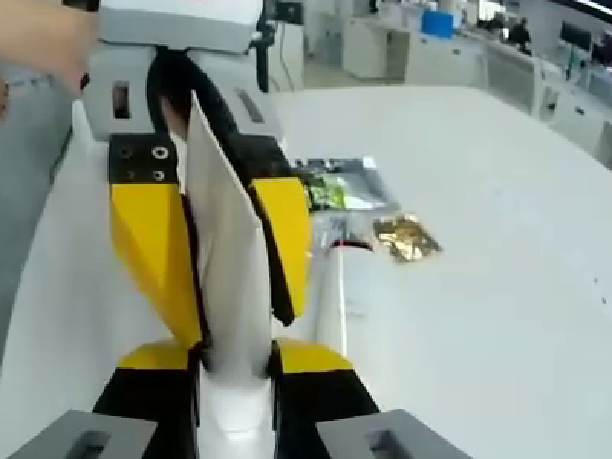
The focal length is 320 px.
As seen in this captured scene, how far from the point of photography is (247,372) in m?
0.092

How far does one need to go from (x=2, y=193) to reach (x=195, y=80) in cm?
33.2

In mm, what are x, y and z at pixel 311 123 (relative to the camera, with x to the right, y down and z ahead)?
(13, -185, 549)

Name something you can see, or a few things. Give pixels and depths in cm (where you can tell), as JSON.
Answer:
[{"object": "green packet", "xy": [343, 188], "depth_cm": 38.6}, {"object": "white table", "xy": [519, 288]}, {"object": "white squeeze tube", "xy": [222, 230], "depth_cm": 7.9}, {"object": "gold sachet", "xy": [406, 234], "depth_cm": 33.4}]

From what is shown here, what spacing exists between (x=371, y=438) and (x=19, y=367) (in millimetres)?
265

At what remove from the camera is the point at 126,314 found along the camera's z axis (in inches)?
9.01

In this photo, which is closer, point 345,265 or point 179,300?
point 179,300

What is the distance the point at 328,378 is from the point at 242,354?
25 mm

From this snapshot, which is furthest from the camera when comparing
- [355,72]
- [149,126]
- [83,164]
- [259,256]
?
[355,72]

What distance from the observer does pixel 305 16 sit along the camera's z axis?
143.21 inches

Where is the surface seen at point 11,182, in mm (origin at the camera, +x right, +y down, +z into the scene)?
(-362, -50, 277)

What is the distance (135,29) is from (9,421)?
27.2 centimetres

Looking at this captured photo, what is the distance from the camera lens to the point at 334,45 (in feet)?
12.179

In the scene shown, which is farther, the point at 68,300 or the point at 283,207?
the point at 68,300

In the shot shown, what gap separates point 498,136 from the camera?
59.7 centimetres

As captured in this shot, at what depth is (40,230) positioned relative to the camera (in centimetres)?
28.4

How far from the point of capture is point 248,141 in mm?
116

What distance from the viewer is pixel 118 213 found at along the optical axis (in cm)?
8.2
